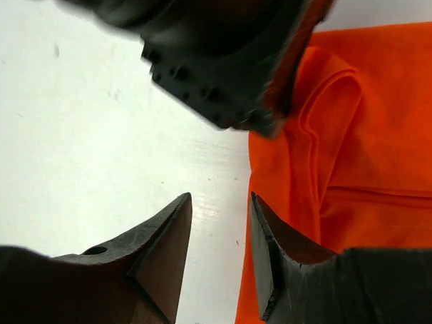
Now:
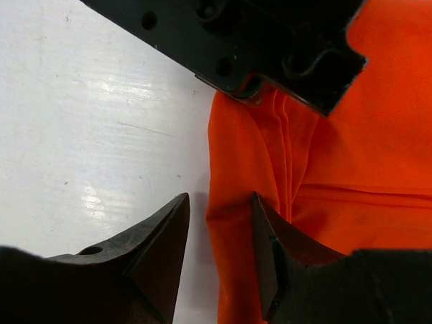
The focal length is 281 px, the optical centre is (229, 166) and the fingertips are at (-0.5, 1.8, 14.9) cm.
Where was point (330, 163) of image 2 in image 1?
[356, 167]
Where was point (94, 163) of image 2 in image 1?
[179, 169]
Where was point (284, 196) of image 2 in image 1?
[309, 198]
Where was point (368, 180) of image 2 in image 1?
[394, 183]
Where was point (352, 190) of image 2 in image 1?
[377, 192]
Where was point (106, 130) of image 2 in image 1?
[187, 147]
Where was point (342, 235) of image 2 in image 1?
[368, 234]
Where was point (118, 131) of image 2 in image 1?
[195, 147]
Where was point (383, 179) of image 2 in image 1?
[409, 184]
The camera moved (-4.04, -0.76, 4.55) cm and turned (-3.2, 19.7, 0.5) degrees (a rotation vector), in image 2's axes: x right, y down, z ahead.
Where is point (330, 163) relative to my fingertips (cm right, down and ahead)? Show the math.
Match in image 1: (356, 167)
Lens distortion: small
Corrected for the turn = (356, 167) rotated by (3.2, -19.7, -0.5) degrees = (252, 151)
Shift in x = 252 - 330 = -78 px
Pixels from centre = 252 - 229 = 23 px
Depth = (focal length × move right - pixels from centre × move ahead) / shift = (281 × (-4.04) - 23 × 4.55) / (-78) = (-1135.24 - 104.65) / (-78) = -1239.89 / (-78) = 15.9 cm
Right of the camera = (x - centre x) × depth / focal length = (330 - 229) × 15.9 / 281 = 5.7 cm
Down from the camera = (y - centre y) × depth / focal length = (163 - 166) × 15.9 / 281 = -0.2 cm
From the fingertips = (right, down, depth) - fingertips = (5.7, -0.2, 15.9) - (-0.5, 1.8, 14.9) = (6.2, -2.0, 1.0) cm
Would the fingertips close on that exact spot? no
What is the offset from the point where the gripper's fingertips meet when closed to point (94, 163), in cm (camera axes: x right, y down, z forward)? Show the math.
Match in image 1: (179, 169)
Lens distortion: small
Corrected for the turn = (179, 169) rotated by (3.2, -19.7, -0.5) degrees = (68, 153)
Shift in x = 68 - 94 = -26 px
Pixels from centre = 68 - 229 = -161 px
Depth = (focal length × move right - pixels from centre × move ahead) / shift = (281 × (-4.04) - (-161) × 4.55) / (-26) = (-1135.24 - (-732.55)) / (-26) = -402.69 / (-26) = 15.5 cm
Right of the camera = (x - centre x) × depth / focal length = (94 - 229) × 15.5 / 281 = -7.4 cm
Down from the camera = (y - centre y) × depth / focal length = (163 - 166) × 15.5 / 281 = -0.2 cm
From the fingertips = (right, down, depth) - fingertips = (-7.4, -0.2, 15.5) - (-0.5, 1.8, 14.9) = (-6.9, -2.0, 0.6) cm
Would the fingertips close on that exact spot? no
